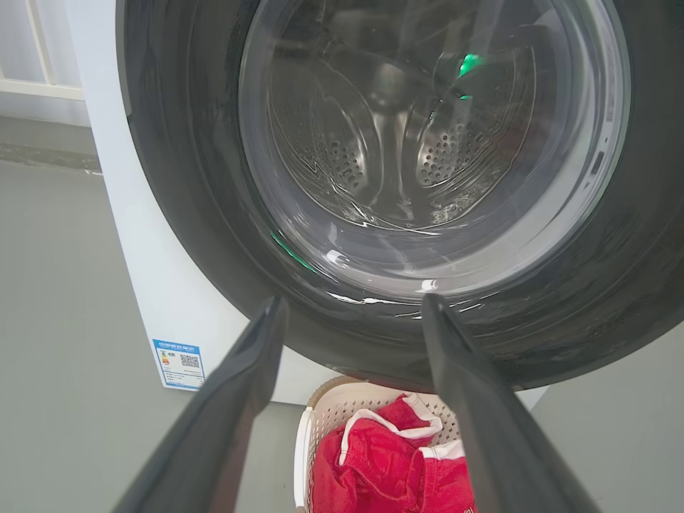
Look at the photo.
Please compute the straight-line distance between point (543, 167) and point (173, 256). Answer in cm. 44.1 cm
how far is it point (163, 277) to point (319, 301)
Answer in cm. 21.2 cm
what depth is point (543, 167) at
Answer in cm. 35.3 cm
Camera distance of point (524, 194) (cm)? 37.4 cm
Point (524, 194) from point (397, 272), distance (cm)? 16.7 cm
